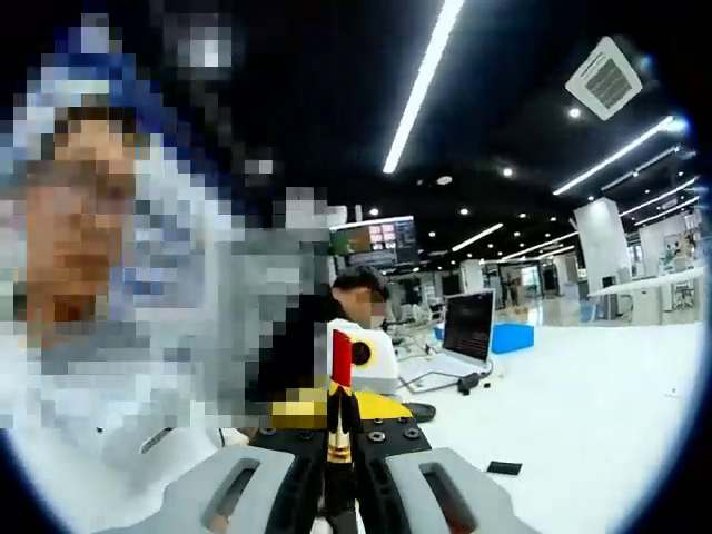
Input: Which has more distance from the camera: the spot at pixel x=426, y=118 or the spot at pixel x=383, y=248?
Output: Looks like the spot at pixel x=426, y=118.
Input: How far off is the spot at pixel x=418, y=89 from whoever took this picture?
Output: Somewhere near 135 cm.
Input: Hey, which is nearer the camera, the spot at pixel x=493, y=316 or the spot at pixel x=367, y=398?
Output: Closer: the spot at pixel x=367, y=398
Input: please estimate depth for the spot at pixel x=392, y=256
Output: Depth: 162 cm.
